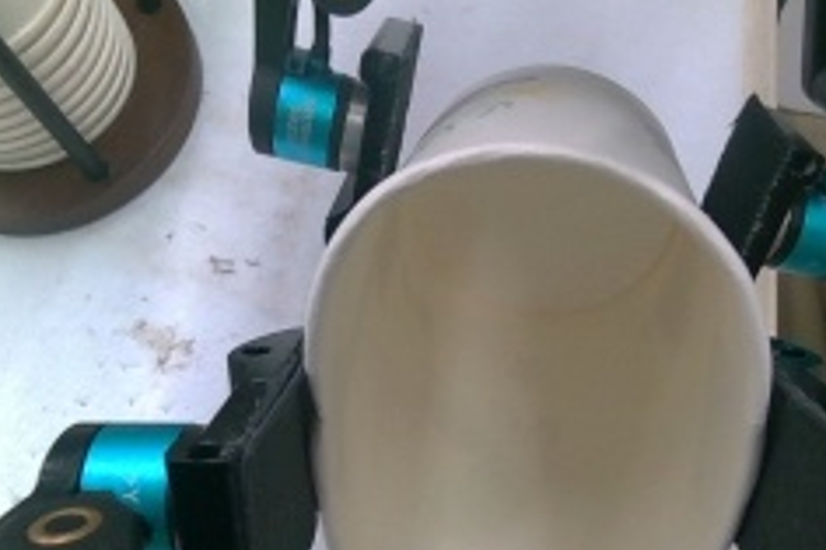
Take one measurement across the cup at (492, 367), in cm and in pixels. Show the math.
Actual span ≈ 5.3 cm
Edge pixels: (314, 383), (764, 345)
Span in the image = sqrt((764 - 314)^2 + (383 - 345)^2) = 452 px
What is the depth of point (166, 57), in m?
0.250
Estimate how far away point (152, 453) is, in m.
0.083
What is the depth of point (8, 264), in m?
0.243
